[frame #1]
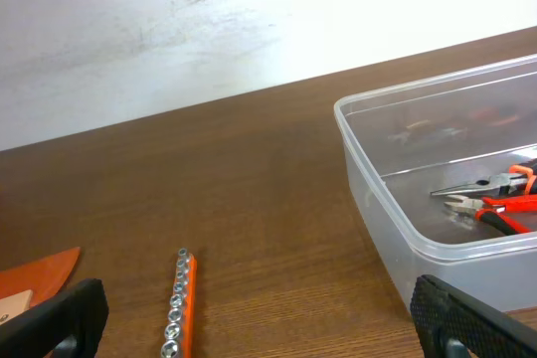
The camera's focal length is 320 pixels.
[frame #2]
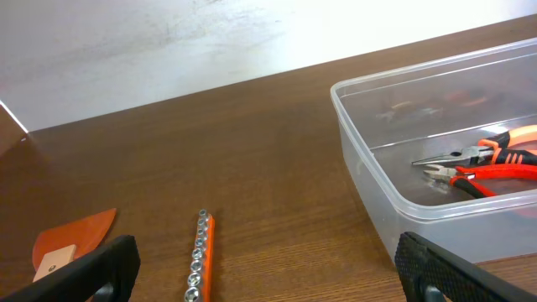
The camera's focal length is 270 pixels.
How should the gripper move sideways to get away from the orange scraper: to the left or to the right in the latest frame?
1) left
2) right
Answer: 2
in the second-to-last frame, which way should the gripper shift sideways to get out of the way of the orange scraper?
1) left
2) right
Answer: 2
